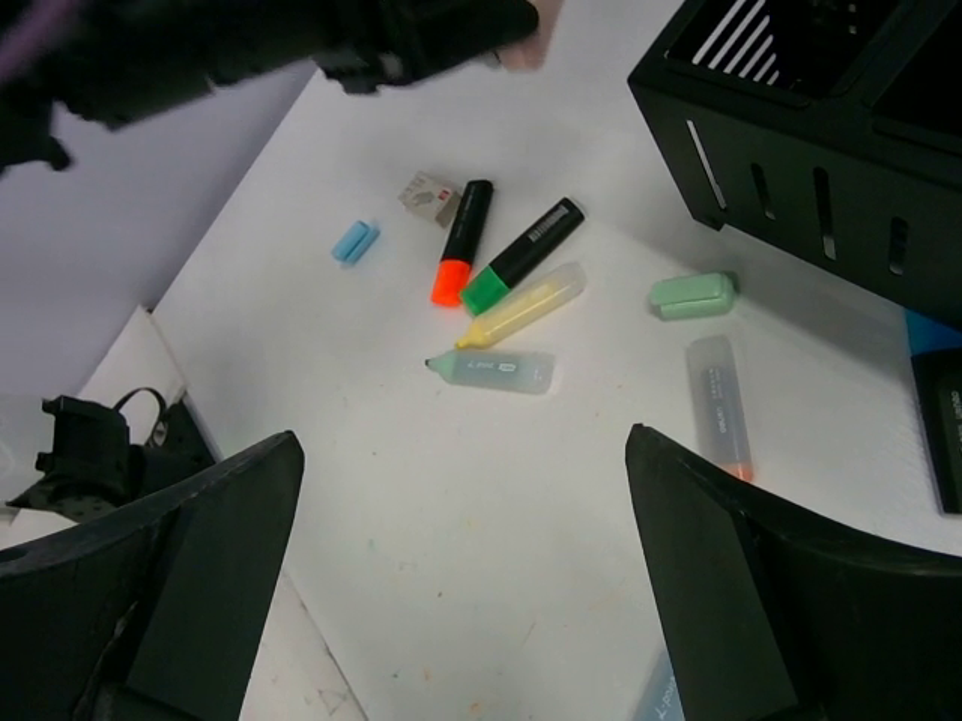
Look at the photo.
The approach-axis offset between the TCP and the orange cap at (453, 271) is 10.2 inches.
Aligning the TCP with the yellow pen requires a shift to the right.
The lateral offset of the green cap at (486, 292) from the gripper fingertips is 0.3 inches right.
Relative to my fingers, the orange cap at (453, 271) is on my left.
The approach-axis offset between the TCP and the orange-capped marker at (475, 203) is 12.2 inches.
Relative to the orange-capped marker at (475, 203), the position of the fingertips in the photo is lower.
